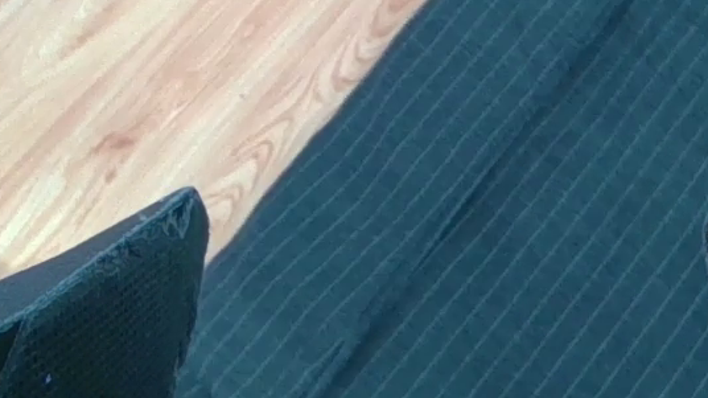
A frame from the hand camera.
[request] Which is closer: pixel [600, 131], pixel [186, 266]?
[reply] Pixel [186, 266]
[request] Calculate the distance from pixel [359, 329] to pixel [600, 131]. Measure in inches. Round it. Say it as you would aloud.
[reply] Six inches
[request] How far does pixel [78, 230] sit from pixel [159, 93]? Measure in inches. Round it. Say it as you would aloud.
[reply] Four inches
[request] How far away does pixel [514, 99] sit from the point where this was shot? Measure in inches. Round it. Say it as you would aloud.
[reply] Eighteen inches
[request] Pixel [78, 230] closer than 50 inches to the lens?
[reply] Yes
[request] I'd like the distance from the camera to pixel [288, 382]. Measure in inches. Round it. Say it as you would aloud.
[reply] Seventeen inches
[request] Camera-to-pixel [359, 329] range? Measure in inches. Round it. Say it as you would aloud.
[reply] Seventeen inches
